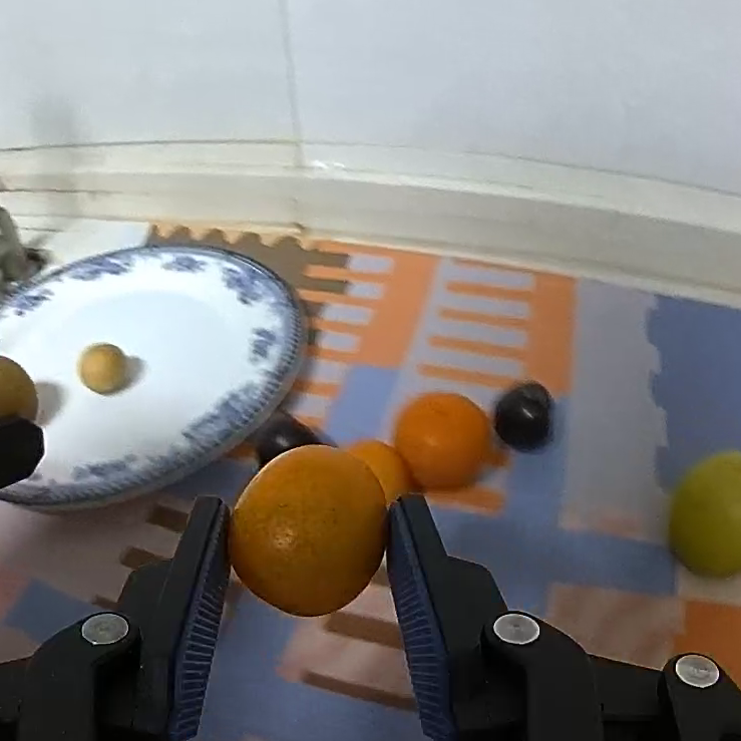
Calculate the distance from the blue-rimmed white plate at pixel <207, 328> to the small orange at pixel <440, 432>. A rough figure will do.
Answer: About 162 mm
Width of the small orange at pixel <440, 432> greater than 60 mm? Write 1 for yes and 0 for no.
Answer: 0
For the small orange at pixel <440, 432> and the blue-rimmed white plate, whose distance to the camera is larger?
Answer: The blue-rimmed white plate
